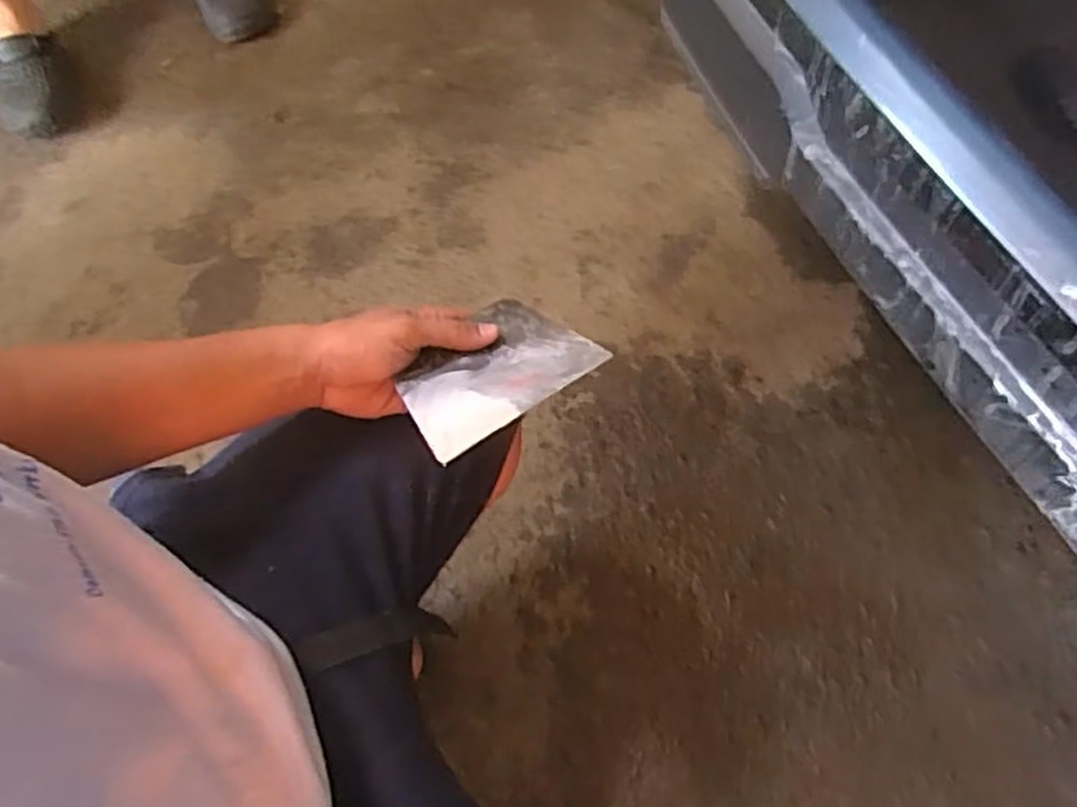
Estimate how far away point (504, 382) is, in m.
0.550
